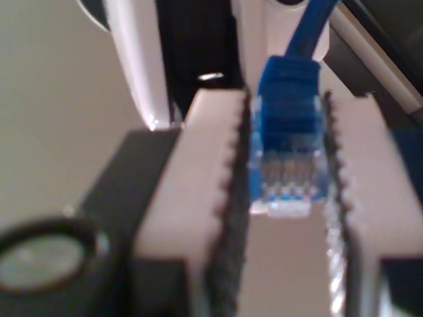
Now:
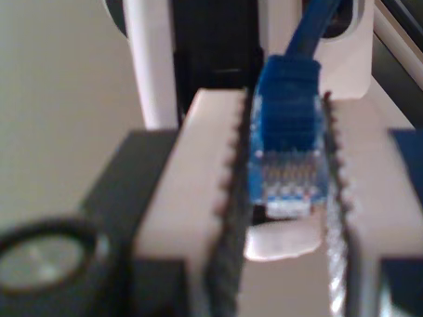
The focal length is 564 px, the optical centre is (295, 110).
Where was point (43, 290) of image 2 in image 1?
on the gripper
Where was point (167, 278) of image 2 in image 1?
on the gripper
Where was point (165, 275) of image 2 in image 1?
on the gripper
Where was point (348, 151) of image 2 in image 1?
moved
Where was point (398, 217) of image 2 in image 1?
on the gripper
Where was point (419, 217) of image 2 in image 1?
on the gripper
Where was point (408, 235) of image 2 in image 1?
on the gripper
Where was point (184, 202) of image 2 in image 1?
on the gripper
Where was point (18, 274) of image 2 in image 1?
on the gripper
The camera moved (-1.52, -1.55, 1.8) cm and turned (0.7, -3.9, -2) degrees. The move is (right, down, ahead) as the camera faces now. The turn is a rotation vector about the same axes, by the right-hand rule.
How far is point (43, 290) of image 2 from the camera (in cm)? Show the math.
Match in image 1: it moves with the camera, so can't triangulate
Depth ≈ 6.1 cm
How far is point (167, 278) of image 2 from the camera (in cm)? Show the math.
Match in image 1: it moves with the camera, so can't triangulate
Depth ≈ 6.0 cm
